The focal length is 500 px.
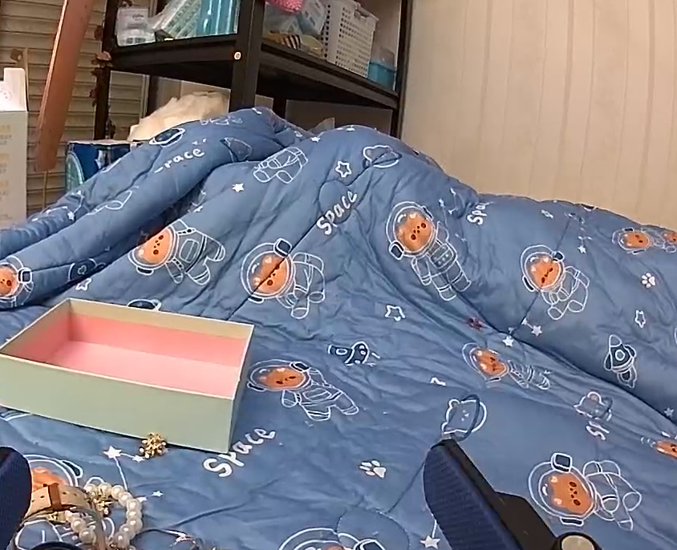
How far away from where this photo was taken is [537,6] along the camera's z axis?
4.170 feet

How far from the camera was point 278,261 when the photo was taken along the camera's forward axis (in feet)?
1.96

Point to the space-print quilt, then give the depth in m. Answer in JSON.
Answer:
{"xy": [471, 328], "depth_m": 0.627}

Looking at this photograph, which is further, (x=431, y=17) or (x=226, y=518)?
(x=431, y=17)

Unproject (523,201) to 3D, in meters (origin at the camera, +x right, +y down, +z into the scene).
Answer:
(0.291, -0.114, 0.724)

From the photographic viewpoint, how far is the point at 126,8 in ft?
3.27

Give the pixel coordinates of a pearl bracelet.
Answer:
(123, 516)

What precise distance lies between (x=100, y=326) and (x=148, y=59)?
31.31 inches

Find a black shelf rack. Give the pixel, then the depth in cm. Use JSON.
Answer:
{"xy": [254, 31], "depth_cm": 85.6}

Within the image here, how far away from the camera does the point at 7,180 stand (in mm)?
666

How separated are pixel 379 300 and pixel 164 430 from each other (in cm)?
35.4

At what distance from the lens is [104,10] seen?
1035mm

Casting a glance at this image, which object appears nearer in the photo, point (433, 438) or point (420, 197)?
point (433, 438)

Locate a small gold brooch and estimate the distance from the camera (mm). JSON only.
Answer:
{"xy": [154, 446], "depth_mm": 328}

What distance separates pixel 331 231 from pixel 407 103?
1094 mm

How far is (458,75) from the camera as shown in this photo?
4.763 ft

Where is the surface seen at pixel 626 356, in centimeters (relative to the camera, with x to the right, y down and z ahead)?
(37.5, 9.3, 54.6)

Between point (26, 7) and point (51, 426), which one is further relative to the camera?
point (26, 7)

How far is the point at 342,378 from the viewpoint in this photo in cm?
50.0

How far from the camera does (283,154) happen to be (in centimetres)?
63.3

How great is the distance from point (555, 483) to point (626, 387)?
0.834ft
